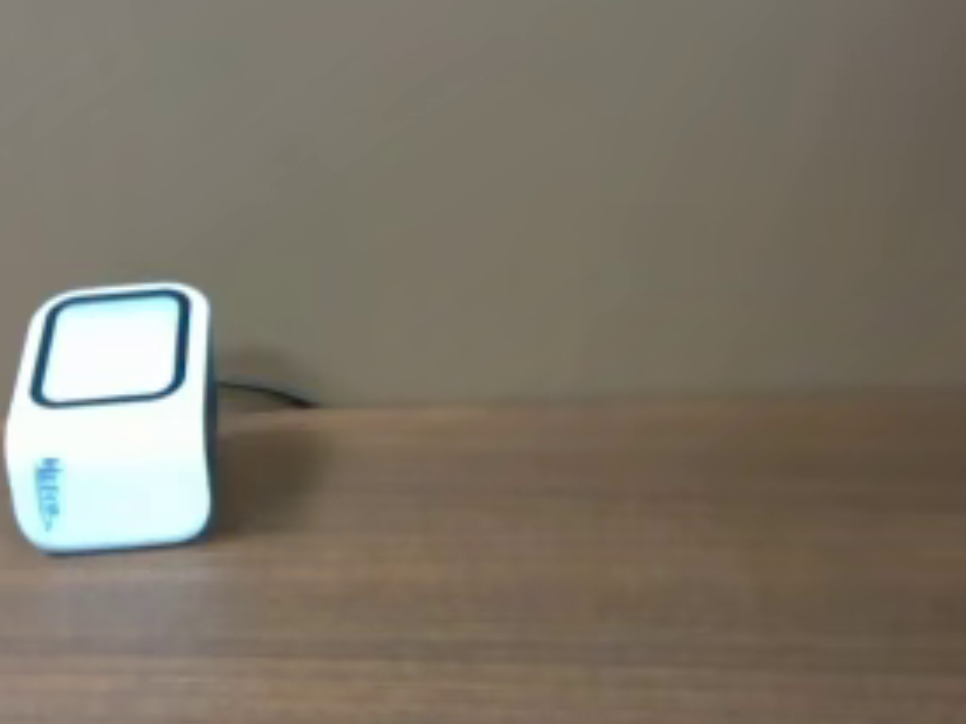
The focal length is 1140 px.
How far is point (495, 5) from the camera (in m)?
0.54
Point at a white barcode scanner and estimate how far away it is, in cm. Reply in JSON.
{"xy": [113, 410], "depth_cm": 50.9}
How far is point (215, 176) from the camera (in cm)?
59.4
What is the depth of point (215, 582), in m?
0.49
